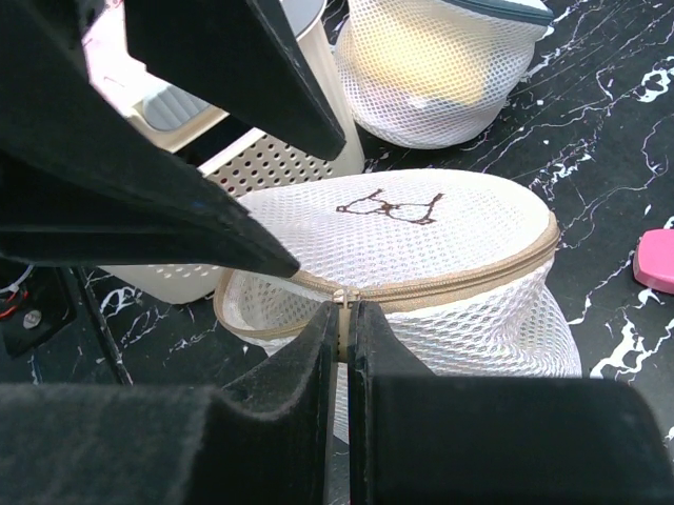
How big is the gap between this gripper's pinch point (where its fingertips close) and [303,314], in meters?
0.026

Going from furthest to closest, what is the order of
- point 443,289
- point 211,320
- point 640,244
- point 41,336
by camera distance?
point 41,336 > point 211,320 > point 640,244 > point 443,289

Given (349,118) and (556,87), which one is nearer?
(349,118)

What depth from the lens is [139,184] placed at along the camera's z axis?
0.317ft

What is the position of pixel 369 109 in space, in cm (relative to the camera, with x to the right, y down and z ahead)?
(2.8, -12.2, 39.0)

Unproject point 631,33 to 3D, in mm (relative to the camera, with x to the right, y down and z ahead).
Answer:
(286, -214, 420)

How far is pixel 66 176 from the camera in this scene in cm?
8.8

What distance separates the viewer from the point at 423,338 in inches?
6.22

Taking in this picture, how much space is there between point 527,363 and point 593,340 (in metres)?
0.167

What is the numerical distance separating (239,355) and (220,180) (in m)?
0.147

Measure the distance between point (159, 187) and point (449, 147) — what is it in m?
0.359

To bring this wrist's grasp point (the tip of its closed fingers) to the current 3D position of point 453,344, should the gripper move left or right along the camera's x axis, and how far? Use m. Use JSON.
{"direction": "right", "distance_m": 0.038}

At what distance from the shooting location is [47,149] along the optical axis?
82 millimetres

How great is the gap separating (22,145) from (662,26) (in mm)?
532

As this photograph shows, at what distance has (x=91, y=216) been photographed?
11.7cm

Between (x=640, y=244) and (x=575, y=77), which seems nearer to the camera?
(x=640, y=244)

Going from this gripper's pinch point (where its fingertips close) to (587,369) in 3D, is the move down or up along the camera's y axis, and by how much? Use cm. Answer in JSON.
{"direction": "down", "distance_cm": 6.1}

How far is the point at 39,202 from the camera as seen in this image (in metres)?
0.115

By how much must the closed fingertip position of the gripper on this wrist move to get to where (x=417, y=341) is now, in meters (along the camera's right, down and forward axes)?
(0.025, 0.013, 0.009)

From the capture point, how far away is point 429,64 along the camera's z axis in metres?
0.356

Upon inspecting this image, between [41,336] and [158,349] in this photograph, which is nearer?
[158,349]

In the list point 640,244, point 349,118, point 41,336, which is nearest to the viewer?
point 640,244

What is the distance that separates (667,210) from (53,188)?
0.385 m

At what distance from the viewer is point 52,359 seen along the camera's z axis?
44.1 cm

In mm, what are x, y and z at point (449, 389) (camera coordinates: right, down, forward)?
(8, 10, 33)

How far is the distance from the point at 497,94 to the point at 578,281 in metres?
0.162

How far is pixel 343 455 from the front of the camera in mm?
316
